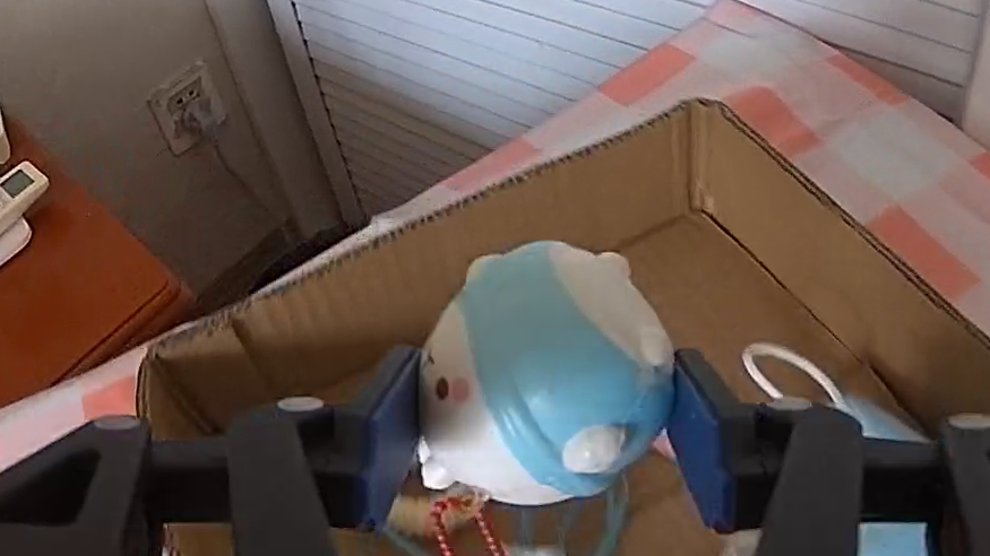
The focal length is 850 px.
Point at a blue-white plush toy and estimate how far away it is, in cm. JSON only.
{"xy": [547, 387], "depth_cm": 12.4}
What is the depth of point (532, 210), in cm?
33.8
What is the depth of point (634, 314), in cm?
13.5
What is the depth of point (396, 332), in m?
0.335
